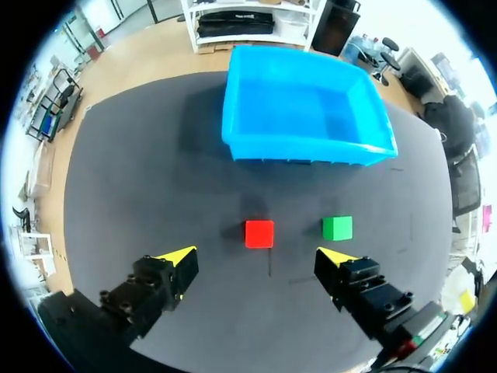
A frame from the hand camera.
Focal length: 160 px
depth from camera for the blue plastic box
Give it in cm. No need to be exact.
23 cm

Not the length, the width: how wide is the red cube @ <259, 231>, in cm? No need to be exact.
3 cm

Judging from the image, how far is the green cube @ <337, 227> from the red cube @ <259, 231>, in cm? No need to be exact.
9 cm

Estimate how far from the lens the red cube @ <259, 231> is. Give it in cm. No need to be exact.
17 cm

